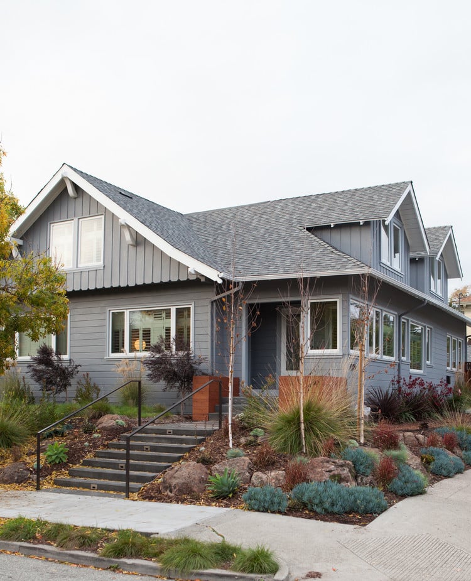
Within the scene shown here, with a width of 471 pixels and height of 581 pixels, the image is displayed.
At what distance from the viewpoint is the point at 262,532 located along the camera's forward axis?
7.17m

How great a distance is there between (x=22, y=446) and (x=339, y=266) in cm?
760

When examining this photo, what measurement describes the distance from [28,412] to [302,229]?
28.1 ft

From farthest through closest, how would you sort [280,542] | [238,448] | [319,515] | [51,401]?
[51,401] > [238,448] > [319,515] > [280,542]

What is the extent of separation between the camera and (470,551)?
658cm

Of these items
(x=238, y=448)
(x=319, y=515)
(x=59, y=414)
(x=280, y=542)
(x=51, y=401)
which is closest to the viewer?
(x=280, y=542)

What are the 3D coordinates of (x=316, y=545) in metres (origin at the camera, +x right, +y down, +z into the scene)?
(0.85, 2.69, 6.72)

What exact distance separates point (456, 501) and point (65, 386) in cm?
1050

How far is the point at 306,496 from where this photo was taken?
26.6 ft

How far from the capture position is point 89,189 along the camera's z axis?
54.4 ft

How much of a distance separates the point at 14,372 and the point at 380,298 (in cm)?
1016

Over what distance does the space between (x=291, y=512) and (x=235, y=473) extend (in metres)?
1.27

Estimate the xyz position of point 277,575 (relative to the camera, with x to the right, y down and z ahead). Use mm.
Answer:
(376, 2569, 5746)

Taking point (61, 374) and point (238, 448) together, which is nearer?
point (238, 448)

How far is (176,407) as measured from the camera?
15.2 meters

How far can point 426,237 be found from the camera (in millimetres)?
19938

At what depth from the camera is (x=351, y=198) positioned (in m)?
18.7

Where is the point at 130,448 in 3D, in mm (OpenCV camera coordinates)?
(-1894, 2856, 11555)

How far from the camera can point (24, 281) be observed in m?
11.1

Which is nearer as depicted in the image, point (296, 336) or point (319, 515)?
point (319, 515)

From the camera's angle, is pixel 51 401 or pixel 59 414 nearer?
pixel 59 414

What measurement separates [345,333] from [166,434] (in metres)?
4.98

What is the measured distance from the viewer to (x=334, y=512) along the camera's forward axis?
26.1 feet
